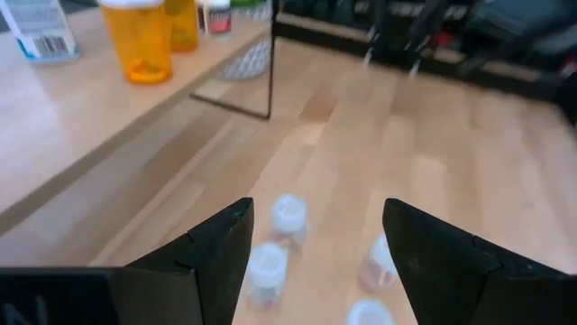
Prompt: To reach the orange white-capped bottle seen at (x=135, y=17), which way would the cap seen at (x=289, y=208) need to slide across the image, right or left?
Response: Left.

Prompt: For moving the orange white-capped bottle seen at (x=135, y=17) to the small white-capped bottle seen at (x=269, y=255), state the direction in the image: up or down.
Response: Down.

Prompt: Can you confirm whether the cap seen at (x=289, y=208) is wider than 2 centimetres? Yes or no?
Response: Yes.

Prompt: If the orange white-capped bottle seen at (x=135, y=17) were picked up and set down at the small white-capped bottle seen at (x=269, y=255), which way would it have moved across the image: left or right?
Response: Right.

